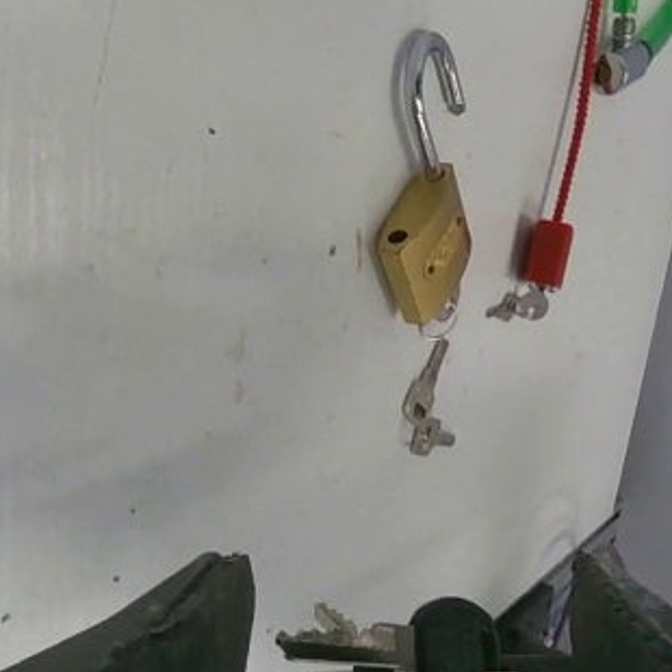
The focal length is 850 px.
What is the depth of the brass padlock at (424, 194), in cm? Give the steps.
True span: about 10.1 cm
Opposite edges: (424, 31), (424, 324)
Span in the image = 324 - 31 = 293 px
Distance = focal length * true span / span in the image = 850 * 10.1 / 293 = 29.3 cm
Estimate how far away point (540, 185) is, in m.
0.42
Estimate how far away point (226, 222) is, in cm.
23.6
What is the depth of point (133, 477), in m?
0.23
